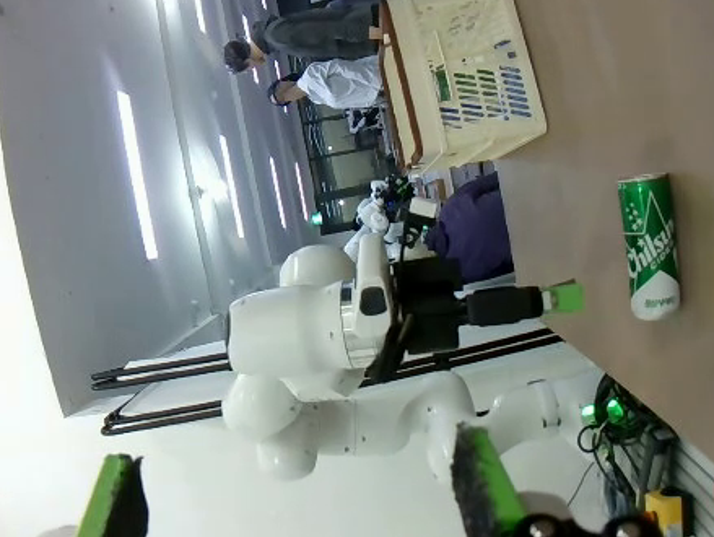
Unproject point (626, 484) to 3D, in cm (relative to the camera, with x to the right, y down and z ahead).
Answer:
(51.0, 39.2, 95.4)

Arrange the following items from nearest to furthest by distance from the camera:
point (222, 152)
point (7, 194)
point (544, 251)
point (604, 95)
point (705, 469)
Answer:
point (604, 95) → point (705, 469) → point (544, 251) → point (7, 194) → point (222, 152)

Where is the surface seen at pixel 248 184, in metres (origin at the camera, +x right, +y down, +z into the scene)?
(-1.025, -0.800, 5.426)

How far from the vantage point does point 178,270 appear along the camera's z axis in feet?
12.255

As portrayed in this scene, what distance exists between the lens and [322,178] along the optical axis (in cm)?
665.0

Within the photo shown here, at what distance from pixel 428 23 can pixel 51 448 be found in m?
2.325

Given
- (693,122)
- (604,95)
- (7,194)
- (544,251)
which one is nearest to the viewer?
(693,122)

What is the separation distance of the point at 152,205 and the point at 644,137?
3394mm

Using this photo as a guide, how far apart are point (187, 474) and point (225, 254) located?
2851 millimetres

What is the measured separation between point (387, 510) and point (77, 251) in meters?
1.911

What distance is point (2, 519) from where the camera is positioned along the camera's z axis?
2.192m

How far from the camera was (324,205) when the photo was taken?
21.869ft

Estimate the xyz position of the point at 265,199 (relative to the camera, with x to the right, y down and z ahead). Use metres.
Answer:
(-0.933, -0.718, 5.939)

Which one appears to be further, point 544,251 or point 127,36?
point 127,36

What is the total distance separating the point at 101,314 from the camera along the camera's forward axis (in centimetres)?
276.3

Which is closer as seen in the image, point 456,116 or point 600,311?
point 600,311

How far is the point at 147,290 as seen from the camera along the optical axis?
3266 mm

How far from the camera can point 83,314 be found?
8.562ft

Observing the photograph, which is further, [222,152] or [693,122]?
[222,152]

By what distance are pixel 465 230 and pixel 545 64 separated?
145.8 cm

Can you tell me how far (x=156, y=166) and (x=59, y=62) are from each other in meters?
1.114

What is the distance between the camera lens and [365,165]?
6.649m

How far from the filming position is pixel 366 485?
1918 mm
